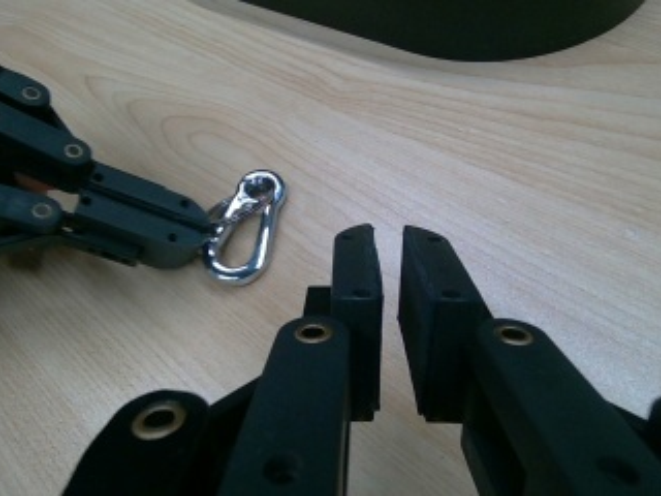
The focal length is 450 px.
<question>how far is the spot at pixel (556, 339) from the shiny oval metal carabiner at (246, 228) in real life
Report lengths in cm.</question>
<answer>11 cm</answer>
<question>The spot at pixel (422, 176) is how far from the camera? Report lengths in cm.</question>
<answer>17 cm</answer>
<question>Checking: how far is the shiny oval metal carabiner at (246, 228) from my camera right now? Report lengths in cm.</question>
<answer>17 cm</answer>
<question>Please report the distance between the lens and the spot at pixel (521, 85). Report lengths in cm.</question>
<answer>18 cm</answer>
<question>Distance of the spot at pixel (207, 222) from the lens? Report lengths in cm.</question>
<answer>16 cm</answer>
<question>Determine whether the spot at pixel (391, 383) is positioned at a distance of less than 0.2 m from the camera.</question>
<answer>Yep</answer>
